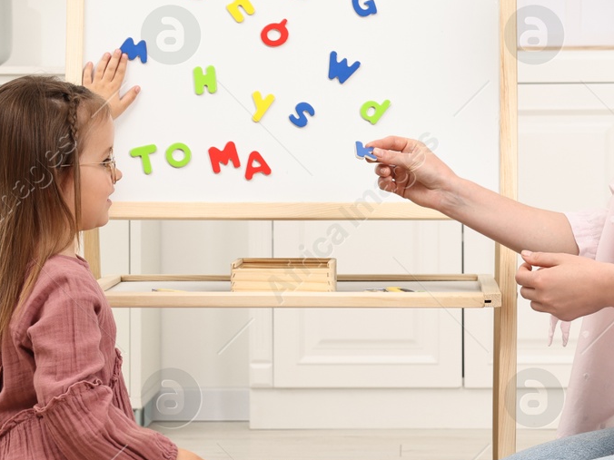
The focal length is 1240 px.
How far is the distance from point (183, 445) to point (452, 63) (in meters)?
1.18

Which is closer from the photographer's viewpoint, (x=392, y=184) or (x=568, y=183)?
(x=392, y=184)

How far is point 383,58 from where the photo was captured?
189 centimetres

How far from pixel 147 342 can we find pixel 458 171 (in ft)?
4.02

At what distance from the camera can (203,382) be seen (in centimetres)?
305

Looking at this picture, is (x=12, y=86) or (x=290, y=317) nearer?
(x=12, y=86)

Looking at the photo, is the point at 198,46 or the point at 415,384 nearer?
the point at 198,46

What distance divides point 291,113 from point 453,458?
98 cm

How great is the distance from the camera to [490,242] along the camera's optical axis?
283 centimetres

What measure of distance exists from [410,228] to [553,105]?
0.43 m

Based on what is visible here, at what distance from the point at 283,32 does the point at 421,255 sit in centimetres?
107

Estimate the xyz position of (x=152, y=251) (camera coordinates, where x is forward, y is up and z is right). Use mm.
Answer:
(2936, -51, -365)

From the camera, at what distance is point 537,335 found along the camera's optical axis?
2.86 meters

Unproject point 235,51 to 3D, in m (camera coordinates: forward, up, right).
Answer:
(1.90, 0.27, -0.11)

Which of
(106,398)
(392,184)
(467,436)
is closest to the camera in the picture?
(106,398)

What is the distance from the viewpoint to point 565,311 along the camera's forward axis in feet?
4.71

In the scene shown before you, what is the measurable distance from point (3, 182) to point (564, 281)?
676 millimetres

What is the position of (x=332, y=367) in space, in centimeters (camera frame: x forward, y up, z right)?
(289, -32, 6)

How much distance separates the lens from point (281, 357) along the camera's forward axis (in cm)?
288

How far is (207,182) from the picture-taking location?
1.89m

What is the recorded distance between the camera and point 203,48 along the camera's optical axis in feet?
6.24

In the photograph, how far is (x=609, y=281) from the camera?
1.39m

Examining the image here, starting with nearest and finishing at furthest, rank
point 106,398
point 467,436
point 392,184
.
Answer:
point 106,398
point 392,184
point 467,436
